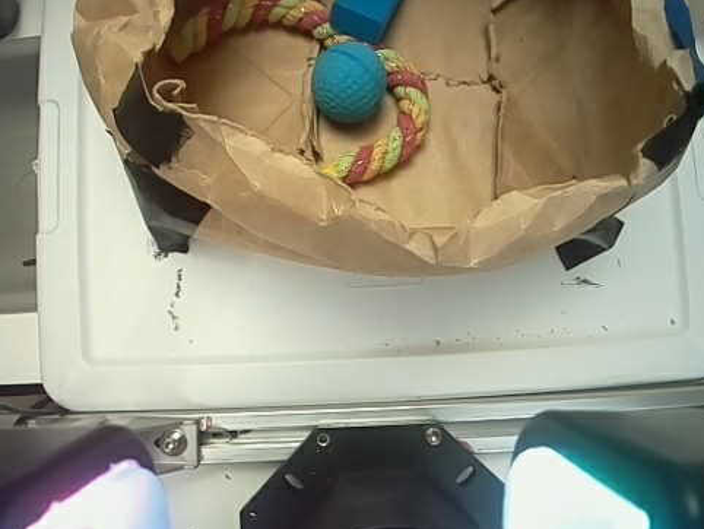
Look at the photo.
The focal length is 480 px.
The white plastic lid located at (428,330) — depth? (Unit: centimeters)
The white plastic lid located at (428,330) sits about 27.5 cm away.

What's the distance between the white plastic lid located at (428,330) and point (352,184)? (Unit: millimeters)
Just about 93 mm.

